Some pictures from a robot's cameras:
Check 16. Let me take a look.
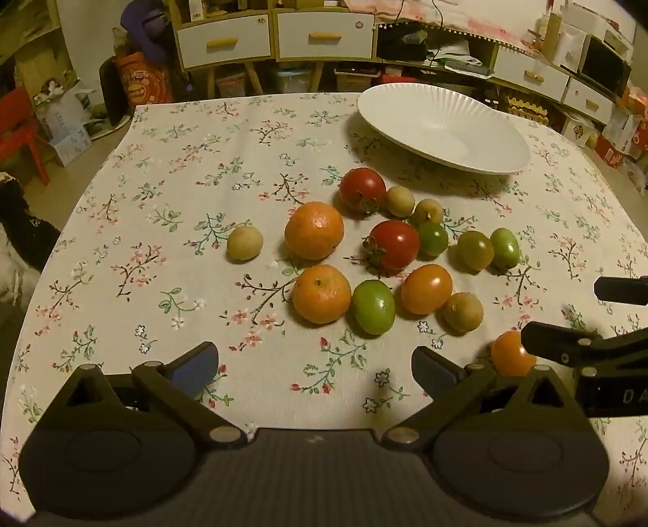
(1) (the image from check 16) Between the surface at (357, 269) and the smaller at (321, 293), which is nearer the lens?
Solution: the smaller at (321, 293)
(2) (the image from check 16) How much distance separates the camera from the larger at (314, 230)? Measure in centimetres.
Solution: 20.1 cm
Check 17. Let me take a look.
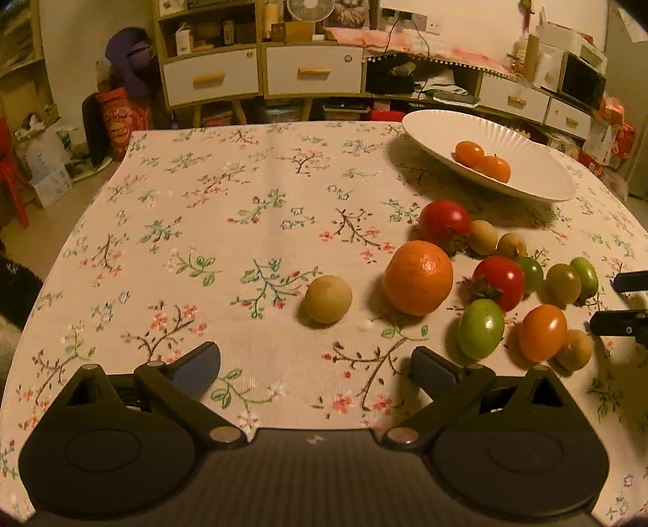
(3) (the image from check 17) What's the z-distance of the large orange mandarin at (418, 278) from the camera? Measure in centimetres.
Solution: 14.8 cm
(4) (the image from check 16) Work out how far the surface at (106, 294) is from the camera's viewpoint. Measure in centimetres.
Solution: 20.7 cm
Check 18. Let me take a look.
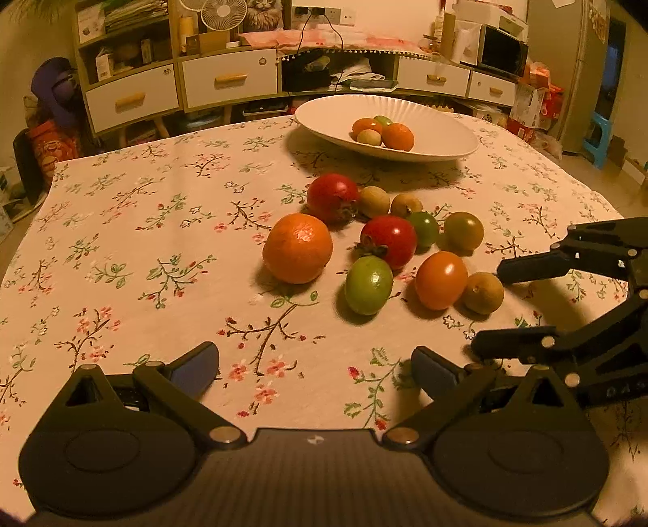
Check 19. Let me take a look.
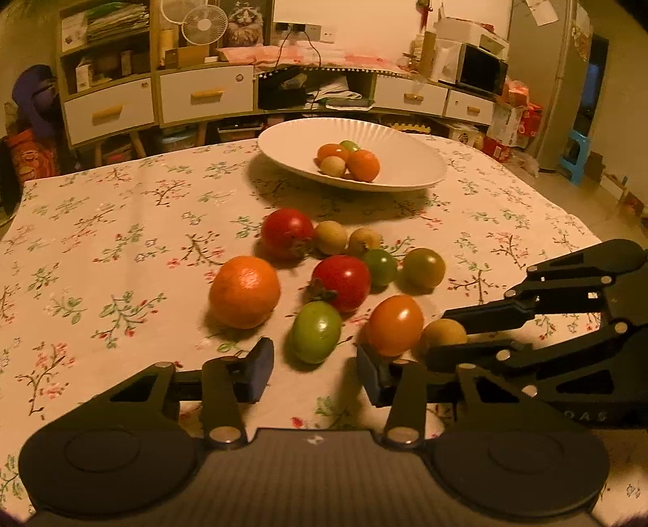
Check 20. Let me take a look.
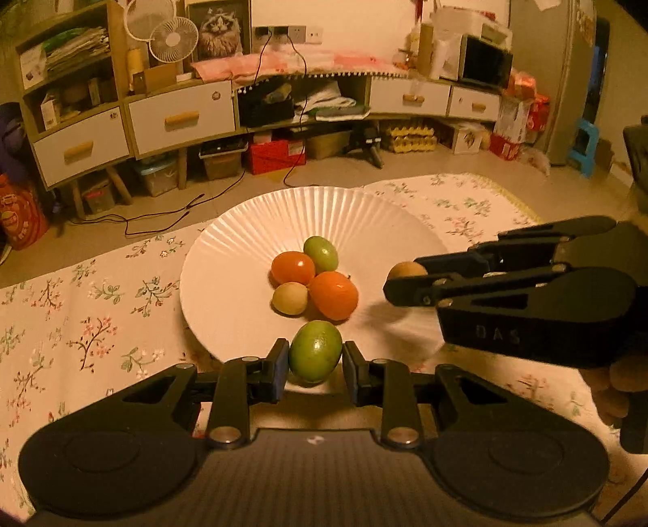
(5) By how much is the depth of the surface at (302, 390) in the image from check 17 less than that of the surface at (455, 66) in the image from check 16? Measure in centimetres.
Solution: 76.9 cm
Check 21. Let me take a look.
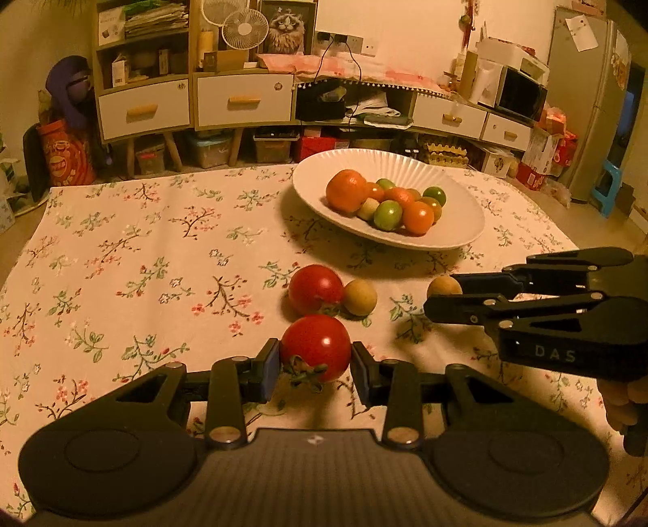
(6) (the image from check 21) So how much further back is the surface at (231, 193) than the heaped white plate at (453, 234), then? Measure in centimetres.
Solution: 6.3 cm
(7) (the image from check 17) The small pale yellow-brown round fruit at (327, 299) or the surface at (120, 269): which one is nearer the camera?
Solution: the small pale yellow-brown round fruit at (327, 299)
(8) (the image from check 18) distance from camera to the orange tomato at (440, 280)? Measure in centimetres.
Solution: 16.2 cm
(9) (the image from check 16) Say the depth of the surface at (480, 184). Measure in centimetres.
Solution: 27.8 cm
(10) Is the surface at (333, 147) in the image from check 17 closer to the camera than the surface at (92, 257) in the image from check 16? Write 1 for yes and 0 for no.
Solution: 0
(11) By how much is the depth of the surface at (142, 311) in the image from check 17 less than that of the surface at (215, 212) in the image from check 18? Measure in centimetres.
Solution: 6.7 cm
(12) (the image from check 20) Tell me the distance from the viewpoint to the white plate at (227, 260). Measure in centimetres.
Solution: 24.2 cm
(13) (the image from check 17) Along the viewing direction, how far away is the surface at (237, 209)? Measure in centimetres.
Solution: 23.6 cm
